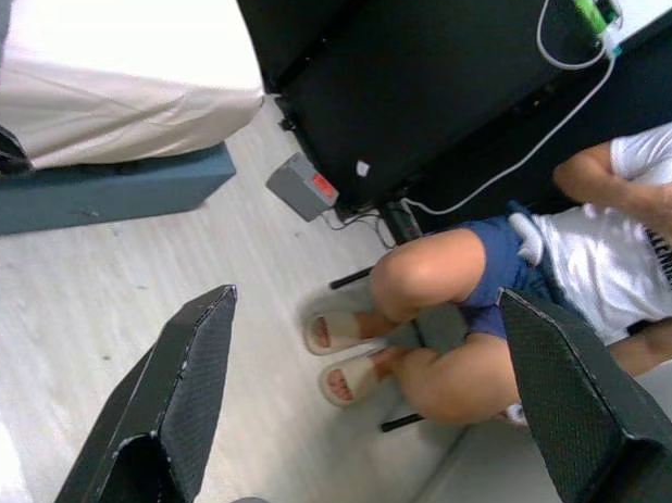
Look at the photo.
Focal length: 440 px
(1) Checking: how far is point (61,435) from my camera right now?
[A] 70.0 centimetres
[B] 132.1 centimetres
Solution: [A] 70.0 centimetres
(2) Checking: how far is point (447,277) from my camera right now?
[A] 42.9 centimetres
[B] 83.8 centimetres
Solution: [B] 83.8 centimetres
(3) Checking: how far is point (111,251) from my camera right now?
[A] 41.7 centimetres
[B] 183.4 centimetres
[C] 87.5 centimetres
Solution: [C] 87.5 centimetres
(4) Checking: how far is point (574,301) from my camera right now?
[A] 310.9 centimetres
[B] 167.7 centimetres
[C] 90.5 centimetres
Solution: [C] 90.5 centimetres
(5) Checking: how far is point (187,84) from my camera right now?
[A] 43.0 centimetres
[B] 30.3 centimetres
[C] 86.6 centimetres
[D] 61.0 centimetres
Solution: [D] 61.0 centimetres
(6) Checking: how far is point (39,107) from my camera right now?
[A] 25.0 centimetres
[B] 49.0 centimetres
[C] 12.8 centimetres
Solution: [B] 49.0 centimetres
